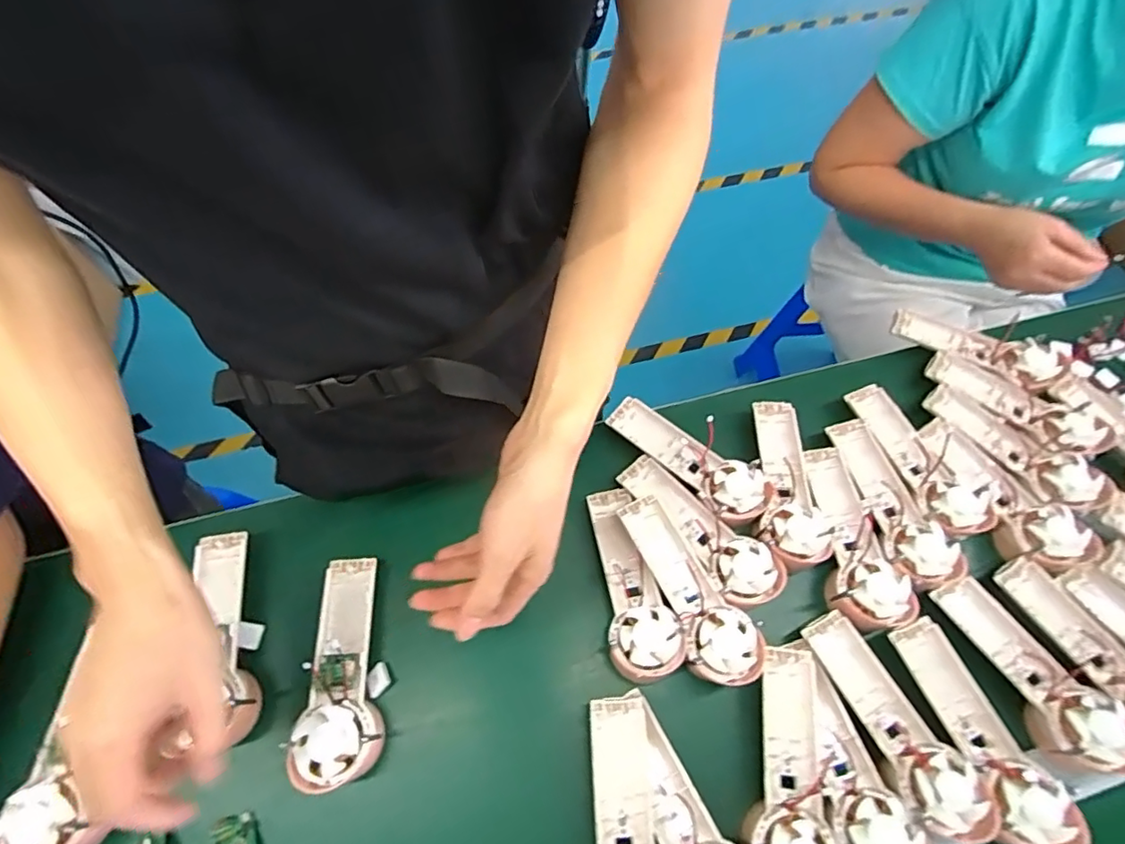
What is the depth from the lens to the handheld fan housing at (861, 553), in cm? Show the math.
Opposite edges: (805, 451), (905, 625)
Physical size across the line of sight ~ 18.9 cm
Size in pixels = sqrt((905 - 805)**2 + (625 - 451)**2) = 201 px
Focal length ~ 560 px
Depth = focal length * physical size / size in pixels = 560 * 18.9 / 201 = 52.7 cm
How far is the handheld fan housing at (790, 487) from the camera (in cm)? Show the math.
Opposite edges: (788, 402), (796, 569)
Physical size across the line of sight ~ 16.4 cm
Size in pixels = sqrt((796 - 788)**2 + (569 - 402)**2) = 167 px
Depth = focal length * physical size / size in pixels = 560 * 16.4 / 167 = 55.0 cm
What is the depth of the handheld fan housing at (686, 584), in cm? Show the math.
Opposite edges: (652, 497), (742, 685)
Physical size across the line of sight ~ 18.5 cm
Size in pixels = sqrt((742 - 652)**2 + (685 - 497)**2) = 208 px
Depth = focal length * physical size / size in pixels = 560 * 18.5 / 208 = 49.8 cm
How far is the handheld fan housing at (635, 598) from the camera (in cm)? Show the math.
Opposite edges: (621, 489), (650, 683)
Physical size across the line of sight ~ 17.7 cm
Size in pixels = sqrt((650 - 621)**2 + (683 - 489)**2) = 196 px
Depth = focal length * physical size / size in pixels = 560 * 17.7 / 196 = 50.6 cm
